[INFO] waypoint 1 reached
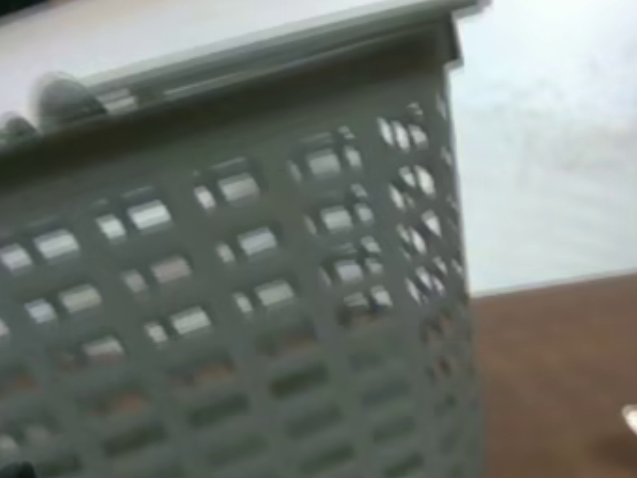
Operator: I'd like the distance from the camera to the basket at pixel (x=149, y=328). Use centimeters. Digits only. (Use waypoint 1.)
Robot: 23.5
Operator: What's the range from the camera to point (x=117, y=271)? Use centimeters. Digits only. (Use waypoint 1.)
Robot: 22.3
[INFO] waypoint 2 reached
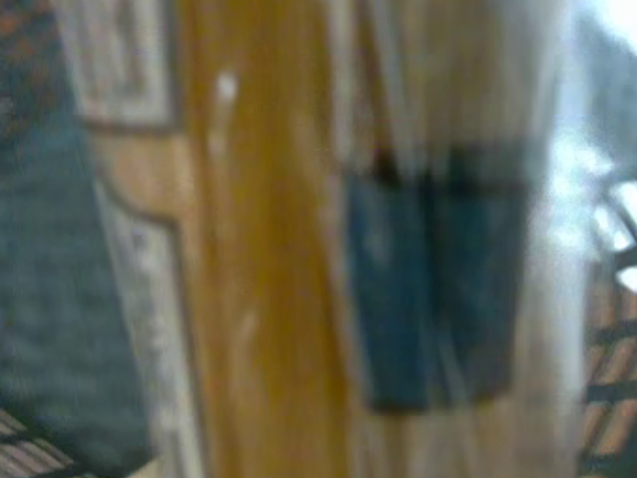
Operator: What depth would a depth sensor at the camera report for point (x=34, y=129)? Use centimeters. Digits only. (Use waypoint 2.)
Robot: 46.9
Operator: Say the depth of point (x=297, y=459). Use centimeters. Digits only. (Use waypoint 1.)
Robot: 27.6
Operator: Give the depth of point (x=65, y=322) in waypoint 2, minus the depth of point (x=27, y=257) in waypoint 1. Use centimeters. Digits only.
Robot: 20.3
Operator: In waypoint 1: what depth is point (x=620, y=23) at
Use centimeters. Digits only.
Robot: 50.6
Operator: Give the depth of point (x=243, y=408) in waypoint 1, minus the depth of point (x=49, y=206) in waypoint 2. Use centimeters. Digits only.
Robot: -19.2
